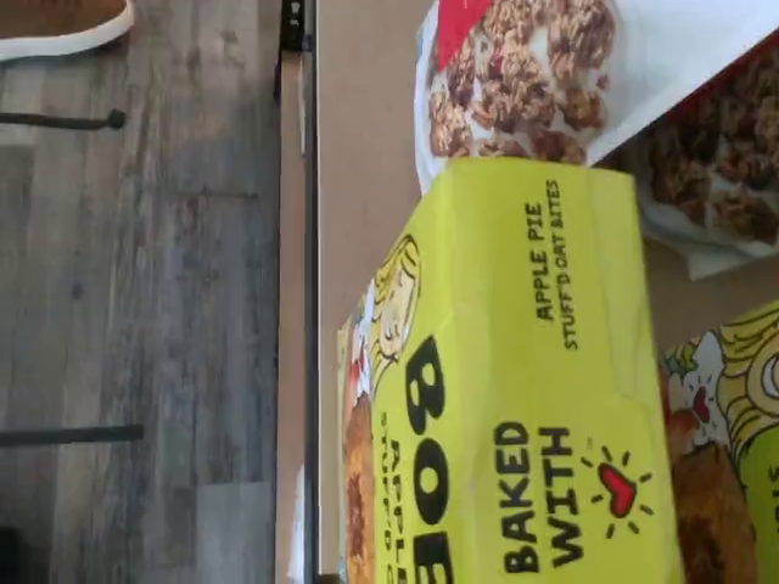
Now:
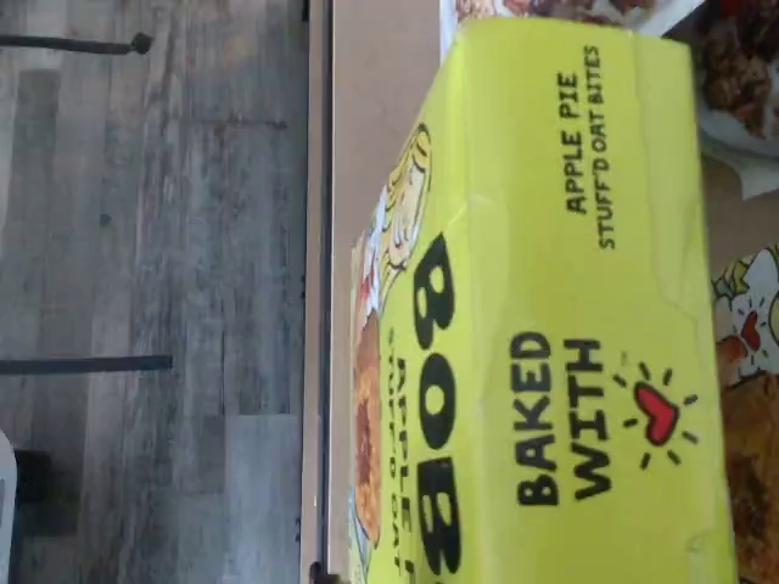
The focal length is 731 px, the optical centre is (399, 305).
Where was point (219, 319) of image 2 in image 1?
[191, 388]
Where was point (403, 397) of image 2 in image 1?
[397, 476]
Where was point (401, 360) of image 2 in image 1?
[394, 442]
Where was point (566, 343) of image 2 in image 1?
[541, 431]
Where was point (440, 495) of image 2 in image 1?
[435, 566]
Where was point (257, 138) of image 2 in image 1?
[230, 209]
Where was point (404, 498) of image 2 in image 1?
[400, 568]
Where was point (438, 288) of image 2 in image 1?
[430, 382]
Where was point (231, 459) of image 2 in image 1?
[203, 530]
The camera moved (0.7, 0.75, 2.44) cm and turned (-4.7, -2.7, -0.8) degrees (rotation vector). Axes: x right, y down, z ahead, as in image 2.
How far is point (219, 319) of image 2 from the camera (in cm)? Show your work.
In image 1: (191, 388)
Lens distortion: small
Without the rotation = (191, 388) rotated by (4.7, 2.7, 0.8) degrees = (228, 324)
Disparity in x = 228 - 219 = 9 px, too small to triangulate
Depth by eye: about 99.8 cm
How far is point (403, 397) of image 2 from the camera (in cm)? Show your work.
In image 1: (397, 476)
Lens distortion: small
Without the rotation = (397, 476) rotated by (4.7, 2.7, 0.8) degrees = (429, 414)
Disparity in x = 429 - 403 = 26 px
Pixels from centre = 429 - 399 = 30 px
Depth = (focal length * move right - pixels from centre * move ahead) / disparity = (731 * 0.7 - 30 * 2.44) / 26 = (511.7 - 73.2) / 26 = 438.5 / 26 = 16.9 cm
